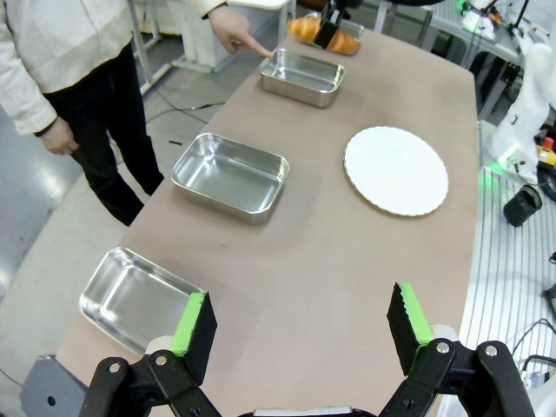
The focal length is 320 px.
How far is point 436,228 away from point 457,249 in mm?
59

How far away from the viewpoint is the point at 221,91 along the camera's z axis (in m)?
2.029

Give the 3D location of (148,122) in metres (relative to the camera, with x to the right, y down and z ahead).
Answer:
(-0.831, -0.582, 1.866)

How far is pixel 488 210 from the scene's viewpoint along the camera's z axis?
75.4cm

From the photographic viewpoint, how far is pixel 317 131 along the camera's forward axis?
0.652m

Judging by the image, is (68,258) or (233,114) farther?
(68,258)

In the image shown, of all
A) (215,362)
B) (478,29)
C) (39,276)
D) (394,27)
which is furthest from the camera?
(394,27)

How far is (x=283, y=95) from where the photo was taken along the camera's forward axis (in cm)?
69.6

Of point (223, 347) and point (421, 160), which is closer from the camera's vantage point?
point (223, 347)

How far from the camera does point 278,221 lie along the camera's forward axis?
21.19 inches

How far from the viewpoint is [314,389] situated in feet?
1.323

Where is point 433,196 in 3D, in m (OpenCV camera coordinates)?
(0.305, -0.032, 0.569)

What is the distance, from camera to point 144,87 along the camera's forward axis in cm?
199.6

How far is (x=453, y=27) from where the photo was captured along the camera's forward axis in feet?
3.738

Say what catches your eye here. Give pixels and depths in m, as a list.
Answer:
- pointed-at container (302,74): 0.743 m
- bread (307,29): 0.773 m

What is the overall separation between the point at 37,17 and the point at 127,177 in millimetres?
1278

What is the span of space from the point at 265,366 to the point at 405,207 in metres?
0.369

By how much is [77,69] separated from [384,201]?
0.781m
